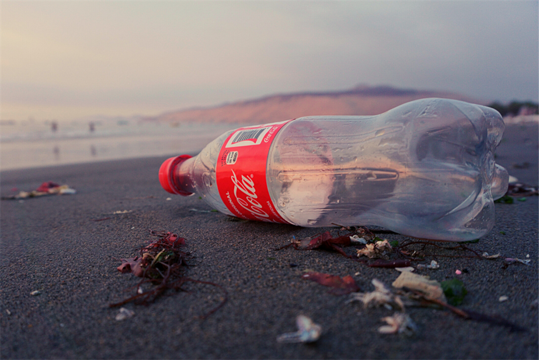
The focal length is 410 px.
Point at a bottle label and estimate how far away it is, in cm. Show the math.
Location: (248, 172)
Edges: (247, 127), (248, 219)
Size in the image = √((248 - 247)² + (219 - 127)²) = 92 px
True size ≈ 6.0 cm
Distance = focal length × true size / size in the image = 410 × 6.0 / 92 = 26.7 cm
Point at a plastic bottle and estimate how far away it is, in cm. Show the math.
Location: (357, 171)
Edges: (161, 176), (504, 169)
Size in the image = √((504 - 161)² + (176 - 169)²) = 343 px
True size ≈ 21.5 cm
Distance = focal length × true size / size in the image = 410 × 21.5 / 343 = 25.7 cm
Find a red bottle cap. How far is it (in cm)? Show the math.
Location: (170, 172)
Edges: (171, 193), (172, 157)
Size in the image = √((172 - 171)² + (193 - 157)²) = 36 px
True size ≈ 2.8 cm
Distance = focal length × true size / size in the image = 410 × 2.8 / 36 = 31.9 cm
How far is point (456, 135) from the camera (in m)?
0.25
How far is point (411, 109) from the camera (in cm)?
25.7
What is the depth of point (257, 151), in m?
0.26
